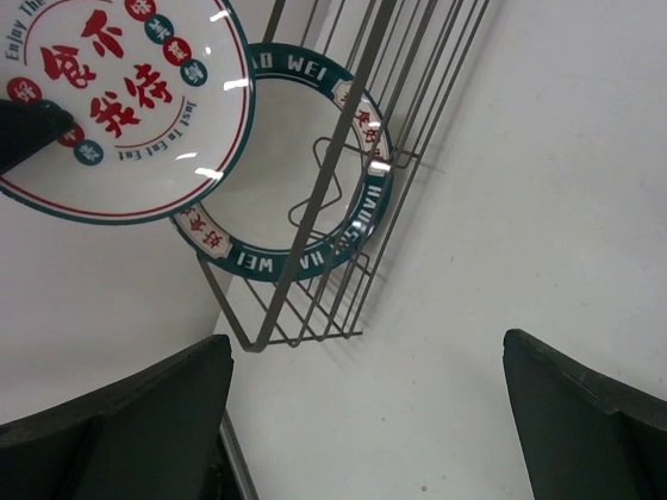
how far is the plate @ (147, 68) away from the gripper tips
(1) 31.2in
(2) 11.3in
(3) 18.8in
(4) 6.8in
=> (2)
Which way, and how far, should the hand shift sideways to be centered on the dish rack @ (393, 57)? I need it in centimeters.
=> right by 1.8cm
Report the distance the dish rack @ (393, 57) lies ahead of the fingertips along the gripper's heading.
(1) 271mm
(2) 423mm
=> (2)
